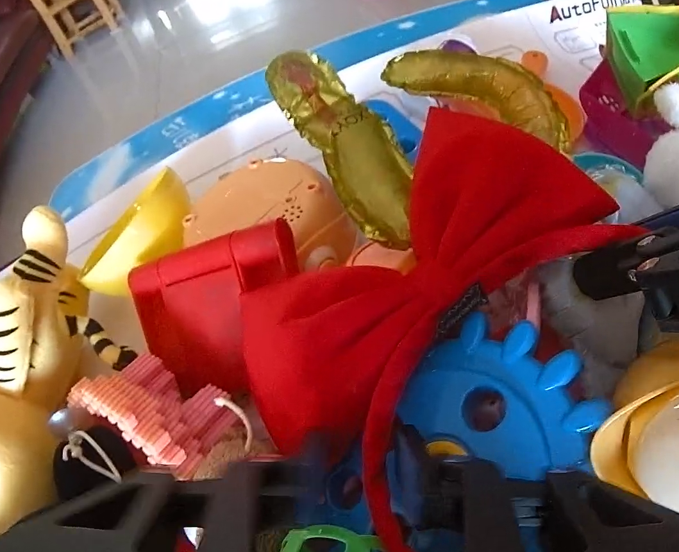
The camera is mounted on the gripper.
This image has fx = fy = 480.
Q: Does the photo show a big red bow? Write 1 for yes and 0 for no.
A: 1
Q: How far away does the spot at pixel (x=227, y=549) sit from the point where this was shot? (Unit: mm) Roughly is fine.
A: 63
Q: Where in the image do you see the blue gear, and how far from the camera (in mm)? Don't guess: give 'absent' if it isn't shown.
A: (x=495, y=395), 150 millimetres
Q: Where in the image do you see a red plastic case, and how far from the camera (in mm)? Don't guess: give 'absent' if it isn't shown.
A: (x=200, y=305), 221 millimetres
